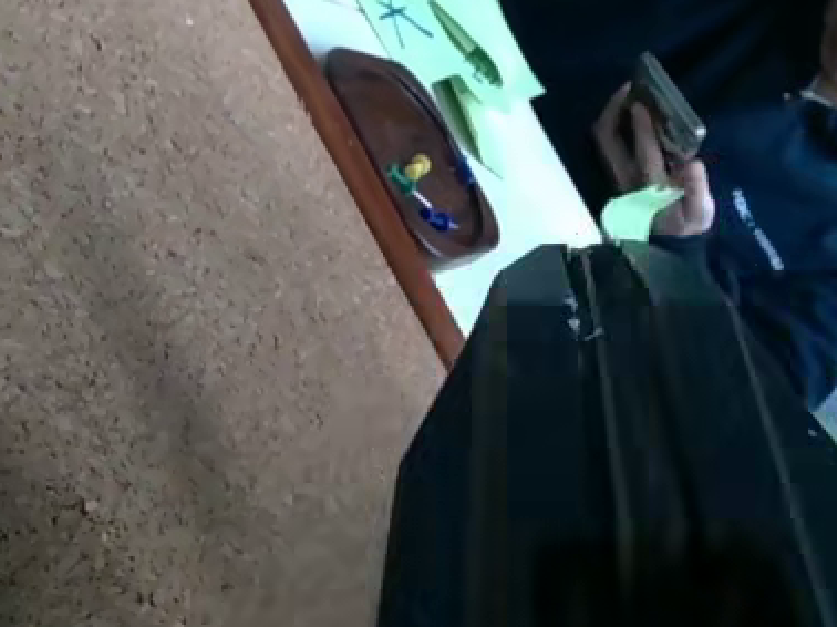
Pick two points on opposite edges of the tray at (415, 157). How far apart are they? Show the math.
Actual span ≈ 9.5 cm
Edges: (360, 51), (469, 259)
Span in pixels = √((469 - 360)² + (259 - 51)²) = 235 px
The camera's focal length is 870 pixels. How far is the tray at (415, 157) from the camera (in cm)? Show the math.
Distance from the camera = focal length · actual span / span in pixels = 870 · 9.5 / 235 = 35.2 cm
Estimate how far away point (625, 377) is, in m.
0.066
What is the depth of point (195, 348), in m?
0.177
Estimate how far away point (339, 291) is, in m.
0.237
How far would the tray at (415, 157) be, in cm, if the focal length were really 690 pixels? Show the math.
Distance from the camera = focal length · actual span / span in pixels = 690 · 9.5 / 235 = 27.9 cm
